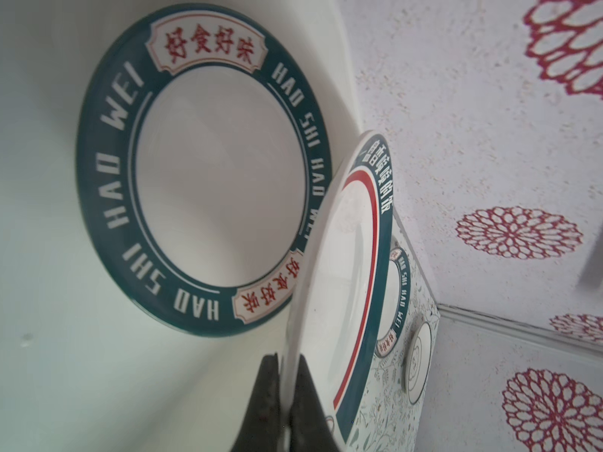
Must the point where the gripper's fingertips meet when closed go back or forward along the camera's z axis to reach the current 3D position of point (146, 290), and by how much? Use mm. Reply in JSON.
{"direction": "forward", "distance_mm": 22}

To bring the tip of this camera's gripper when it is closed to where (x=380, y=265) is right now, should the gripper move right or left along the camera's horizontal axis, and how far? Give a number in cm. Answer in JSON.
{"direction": "right", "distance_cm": 7.3}

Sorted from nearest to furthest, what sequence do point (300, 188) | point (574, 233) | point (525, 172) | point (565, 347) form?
point (300, 188)
point (525, 172)
point (574, 233)
point (565, 347)

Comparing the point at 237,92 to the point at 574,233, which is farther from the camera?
the point at 574,233

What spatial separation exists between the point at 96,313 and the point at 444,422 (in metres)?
0.966

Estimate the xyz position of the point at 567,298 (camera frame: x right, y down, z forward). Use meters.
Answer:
(0.568, 0.145, 0.589)

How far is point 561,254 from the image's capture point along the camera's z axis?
487 mm

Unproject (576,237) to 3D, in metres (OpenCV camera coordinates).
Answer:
(0.438, 0.017, 0.440)

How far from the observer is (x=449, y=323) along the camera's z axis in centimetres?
88.9

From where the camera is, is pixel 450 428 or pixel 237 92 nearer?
pixel 237 92

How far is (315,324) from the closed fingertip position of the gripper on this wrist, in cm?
5.8

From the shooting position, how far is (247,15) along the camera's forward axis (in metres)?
0.155

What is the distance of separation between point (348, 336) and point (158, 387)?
13.6cm

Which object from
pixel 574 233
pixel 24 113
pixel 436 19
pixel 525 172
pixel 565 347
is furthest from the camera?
pixel 565 347

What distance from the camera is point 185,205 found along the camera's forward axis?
5.79 inches

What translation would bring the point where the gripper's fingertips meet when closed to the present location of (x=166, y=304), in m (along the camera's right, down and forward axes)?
(-0.061, -0.013, 0.030)

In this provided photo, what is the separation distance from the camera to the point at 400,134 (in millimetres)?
394

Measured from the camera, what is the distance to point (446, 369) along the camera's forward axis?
833 millimetres

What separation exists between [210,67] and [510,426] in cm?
101.1

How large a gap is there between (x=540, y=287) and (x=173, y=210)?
764 millimetres

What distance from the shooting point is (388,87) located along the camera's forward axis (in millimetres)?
338

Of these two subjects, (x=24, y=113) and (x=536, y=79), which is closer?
(x=24, y=113)

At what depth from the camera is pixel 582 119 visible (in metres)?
0.296

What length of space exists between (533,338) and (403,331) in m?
0.475

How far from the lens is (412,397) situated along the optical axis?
0.637 meters

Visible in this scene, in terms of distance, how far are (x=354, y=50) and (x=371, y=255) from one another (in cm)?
24.9

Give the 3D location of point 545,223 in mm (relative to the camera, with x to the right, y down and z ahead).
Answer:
(394, -4, 441)
